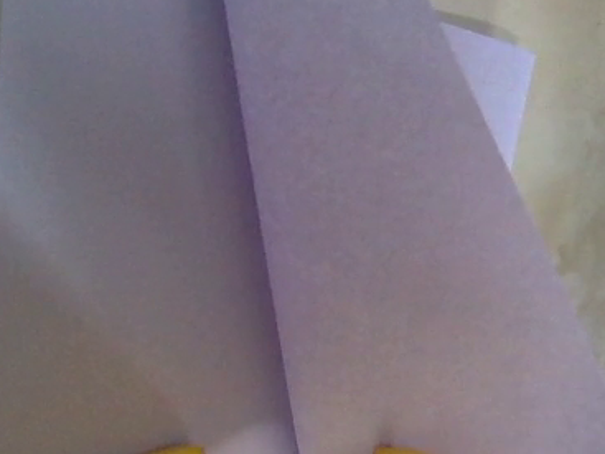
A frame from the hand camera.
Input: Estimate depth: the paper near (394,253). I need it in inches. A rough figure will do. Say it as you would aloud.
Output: three inches
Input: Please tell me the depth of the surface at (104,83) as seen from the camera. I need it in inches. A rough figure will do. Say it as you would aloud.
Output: three inches
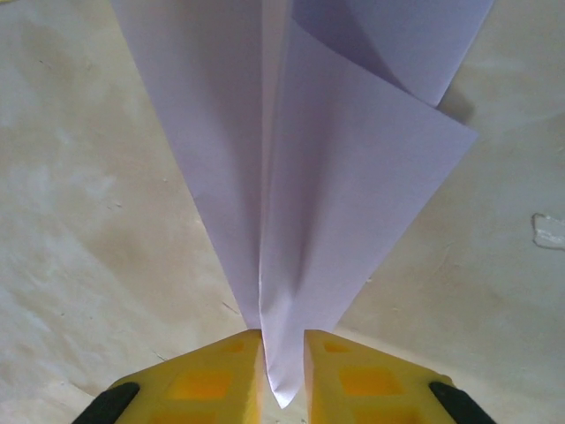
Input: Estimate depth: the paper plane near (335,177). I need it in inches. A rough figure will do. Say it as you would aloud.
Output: four inches
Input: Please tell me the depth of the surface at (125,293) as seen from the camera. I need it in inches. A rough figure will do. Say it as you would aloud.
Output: five inches
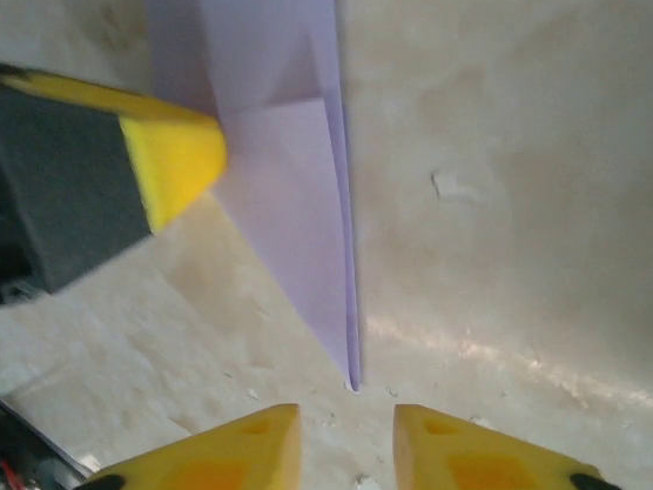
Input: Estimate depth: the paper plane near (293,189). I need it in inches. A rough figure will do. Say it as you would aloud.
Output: six inches
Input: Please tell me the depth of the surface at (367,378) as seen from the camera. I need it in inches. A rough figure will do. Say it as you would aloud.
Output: six inches
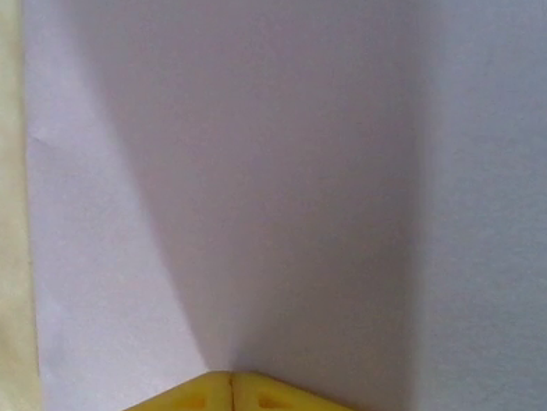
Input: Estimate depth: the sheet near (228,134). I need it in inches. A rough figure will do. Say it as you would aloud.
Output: three inches
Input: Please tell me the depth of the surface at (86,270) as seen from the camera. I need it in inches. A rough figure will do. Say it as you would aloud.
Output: four inches
